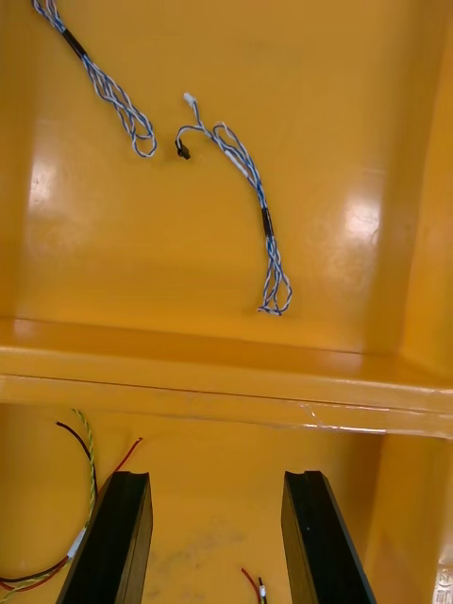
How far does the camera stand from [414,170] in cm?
27.1

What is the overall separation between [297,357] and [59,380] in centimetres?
14.8

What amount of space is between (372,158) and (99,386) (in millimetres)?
240

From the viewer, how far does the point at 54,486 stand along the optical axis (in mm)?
263

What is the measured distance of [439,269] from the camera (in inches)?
9.91

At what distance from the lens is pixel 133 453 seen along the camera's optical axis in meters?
0.267

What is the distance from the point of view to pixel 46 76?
0.244m

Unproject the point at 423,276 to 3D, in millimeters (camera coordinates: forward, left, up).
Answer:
(267, -148, 19)

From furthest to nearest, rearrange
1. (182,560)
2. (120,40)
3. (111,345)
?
(182,560) > (120,40) > (111,345)

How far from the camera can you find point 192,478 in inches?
10.73

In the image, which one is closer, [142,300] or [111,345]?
[111,345]

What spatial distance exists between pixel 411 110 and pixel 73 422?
1.084ft

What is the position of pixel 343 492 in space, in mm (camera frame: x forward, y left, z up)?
(285, -97, -147)

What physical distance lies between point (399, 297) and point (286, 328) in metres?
0.090

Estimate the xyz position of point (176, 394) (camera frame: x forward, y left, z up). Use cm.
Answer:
(20.3, 2.3, -5.0)

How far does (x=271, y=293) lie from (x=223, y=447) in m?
0.118

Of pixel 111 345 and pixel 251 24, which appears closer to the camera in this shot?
pixel 111 345

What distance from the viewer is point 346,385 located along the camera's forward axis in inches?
8.30

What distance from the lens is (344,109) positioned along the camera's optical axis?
263 mm

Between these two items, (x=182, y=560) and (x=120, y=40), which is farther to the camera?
(x=182, y=560)

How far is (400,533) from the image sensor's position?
0.255 metres

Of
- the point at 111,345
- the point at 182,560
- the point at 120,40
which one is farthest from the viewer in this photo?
the point at 182,560

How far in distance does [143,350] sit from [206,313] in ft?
0.200
